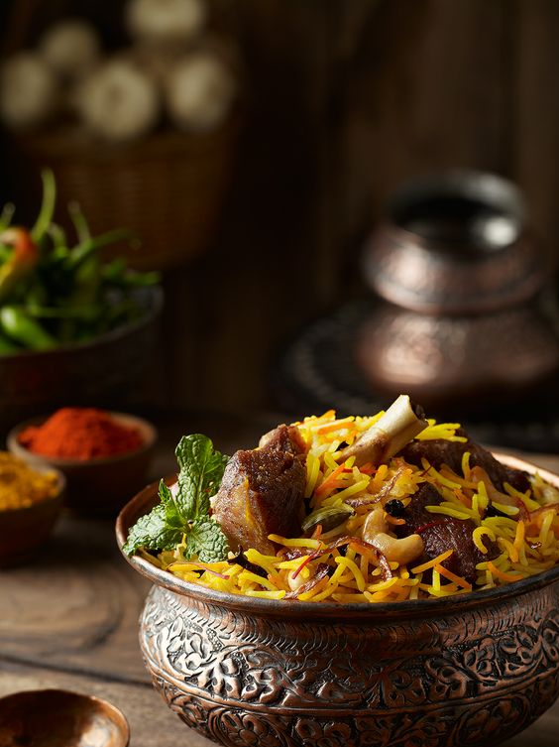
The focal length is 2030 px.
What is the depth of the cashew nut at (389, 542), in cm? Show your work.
Opposite edges: (365, 517), (419, 558)
Actual size ~ 2.2 cm
Size in the image = sqrt((419 - 365)**2 + (558 - 517)**2) = 68 px
Distance from the camera = focal length * actual size / size in the image = 2030 * 2.2 / 68 = 65.7 cm
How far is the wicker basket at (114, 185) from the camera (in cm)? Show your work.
Opposite edges: (19, 141), (233, 141)
Actual size ~ 16.2 cm
Size in the image = 233 - 19 = 214 px
Distance from the camera = focal length * actual size / size in the image = 2030 * 16.2 / 214 = 153.7 cm
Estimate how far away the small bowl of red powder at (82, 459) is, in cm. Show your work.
Opposite edges: (6, 445), (156, 445)
Actual size ~ 7.0 cm
Size in the image = 156 - 6 = 150 px
Distance from the camera = focal length * actual size / size in the image = 2030 * 7.0 / 150 = 94.7 cm
